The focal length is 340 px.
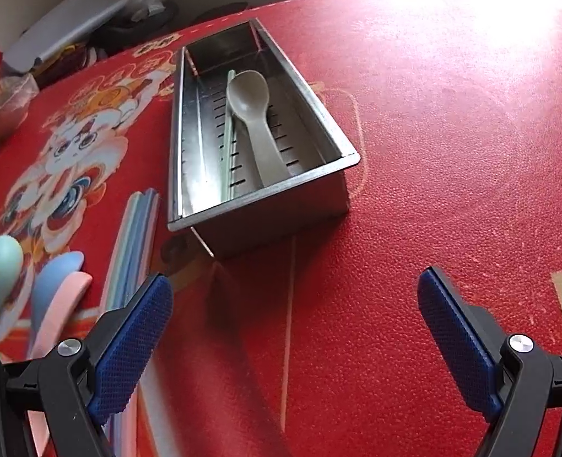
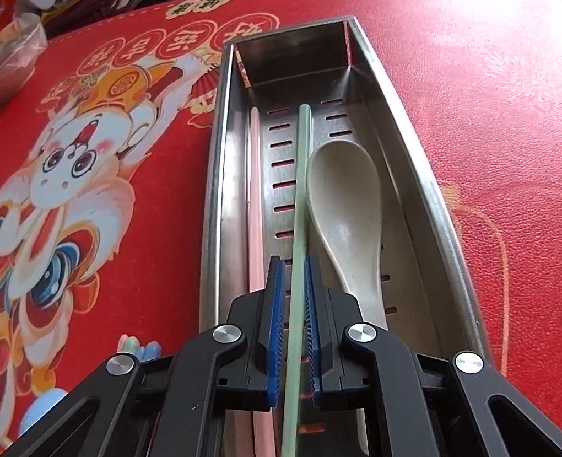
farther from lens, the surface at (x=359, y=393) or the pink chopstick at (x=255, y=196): pink chopstick at (x=255, y=196)
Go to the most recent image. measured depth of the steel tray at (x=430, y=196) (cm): 12.3
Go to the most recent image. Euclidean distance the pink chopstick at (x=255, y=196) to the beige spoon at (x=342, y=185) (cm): 5.1
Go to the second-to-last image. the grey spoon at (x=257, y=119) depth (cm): 23.3
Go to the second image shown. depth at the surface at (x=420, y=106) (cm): 20.1
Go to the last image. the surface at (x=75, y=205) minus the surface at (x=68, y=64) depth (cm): -16.6
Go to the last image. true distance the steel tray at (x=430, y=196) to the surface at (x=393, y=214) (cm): 4.5
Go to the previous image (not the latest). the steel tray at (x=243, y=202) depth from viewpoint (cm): 15.7
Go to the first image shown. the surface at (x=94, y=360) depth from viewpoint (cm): 7.3
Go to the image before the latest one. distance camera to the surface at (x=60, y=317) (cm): 17.5
